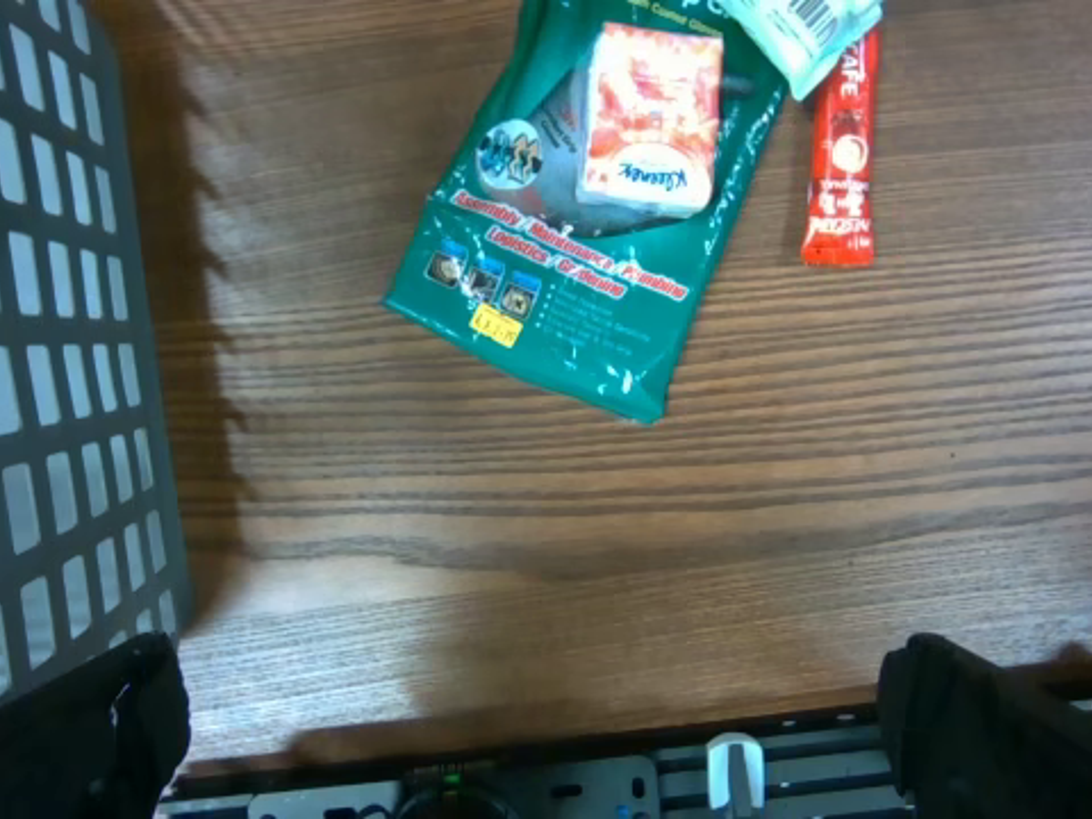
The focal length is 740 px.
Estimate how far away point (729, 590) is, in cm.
37.3
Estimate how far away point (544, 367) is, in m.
0.342
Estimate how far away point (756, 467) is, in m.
0.366
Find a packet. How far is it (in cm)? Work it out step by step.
Position in the image: (842, 228)
Opposite edges: (816, 146), (873, 148)
Apparent size = √((873 - 816)² + (148 - 146)²) = 57 px
Real size ≈ 2.6 cm
Depth = focal length · real size / apparent size = 740 · 2.6 / 57 = 33.8 cm
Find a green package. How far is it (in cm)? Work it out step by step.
Position in the image: (553, 276)
Opposite edges: (468, 132), (730, 233)
Apparent size = √((730 - 468)² + (233 - 132)²) = 281 px
Real size ≈ 12.6 cm
Depth = focal length · real size / apparent size = 740 · 12.6 / 281 = 33.2 cm
